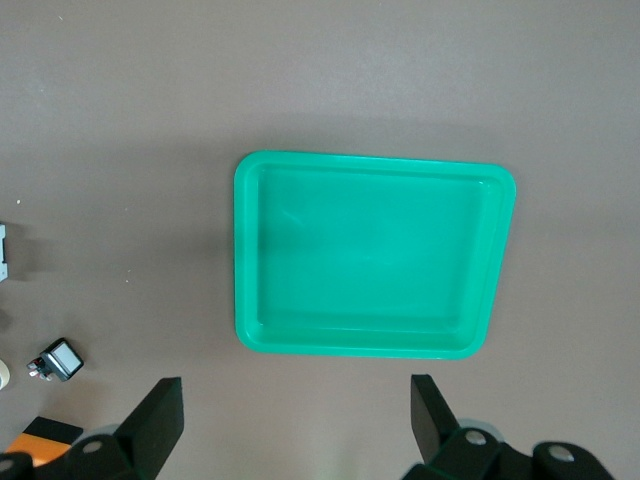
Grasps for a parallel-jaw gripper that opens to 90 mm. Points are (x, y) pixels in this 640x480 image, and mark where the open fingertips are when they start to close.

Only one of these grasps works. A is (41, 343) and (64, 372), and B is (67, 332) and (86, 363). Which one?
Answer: A

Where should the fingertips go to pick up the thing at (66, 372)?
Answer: [[43, 338], [76, 378]]

